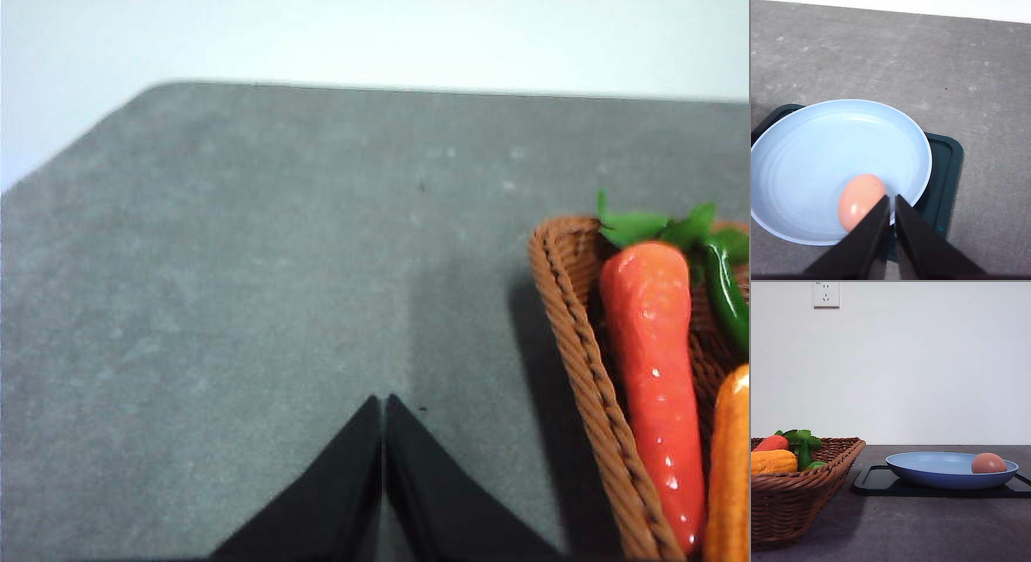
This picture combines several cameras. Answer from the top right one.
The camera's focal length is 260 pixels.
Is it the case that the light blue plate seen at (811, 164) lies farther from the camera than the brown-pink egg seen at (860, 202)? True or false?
True
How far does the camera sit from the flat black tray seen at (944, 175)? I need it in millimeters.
Approximately 299 mm
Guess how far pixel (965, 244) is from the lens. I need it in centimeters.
Approximately 24.9 cm
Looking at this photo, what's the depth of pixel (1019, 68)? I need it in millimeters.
Approximately 456 mm
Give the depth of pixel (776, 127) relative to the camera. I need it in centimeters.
Approximately 32.0 cm
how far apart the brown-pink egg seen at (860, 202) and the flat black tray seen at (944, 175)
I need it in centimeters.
Approximately 11.1 cm
